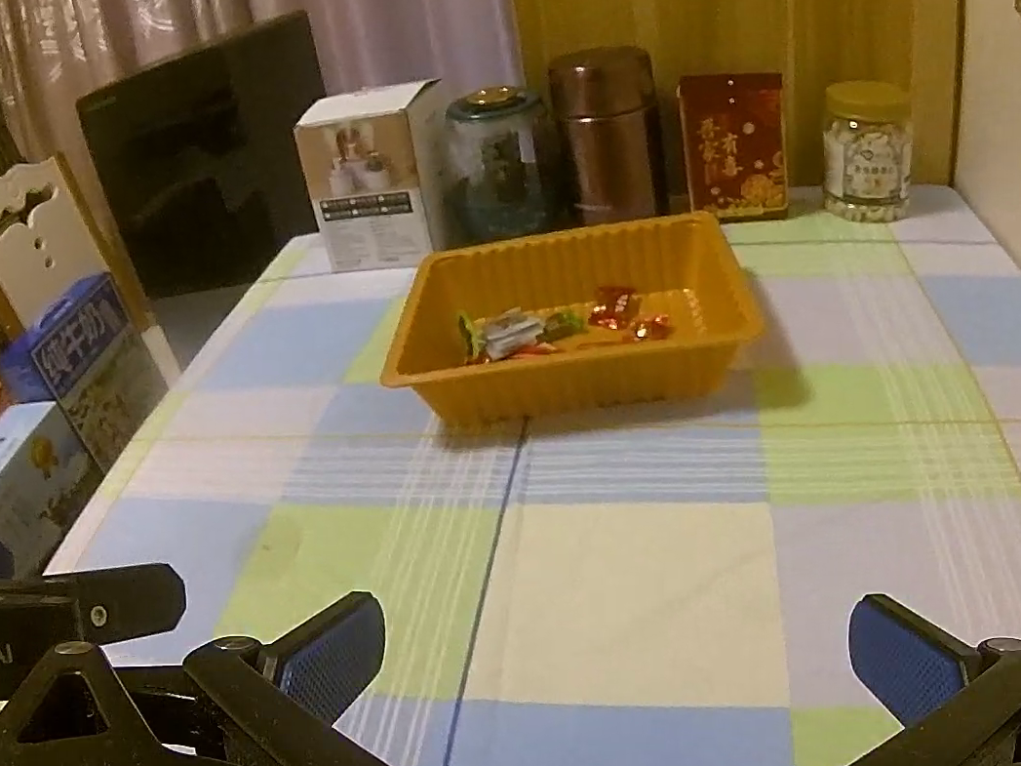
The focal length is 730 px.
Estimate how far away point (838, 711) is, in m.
0.339
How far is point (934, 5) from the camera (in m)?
0.676
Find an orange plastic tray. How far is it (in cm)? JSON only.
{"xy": [681, 262], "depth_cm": 66.5}
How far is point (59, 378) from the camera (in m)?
0.833
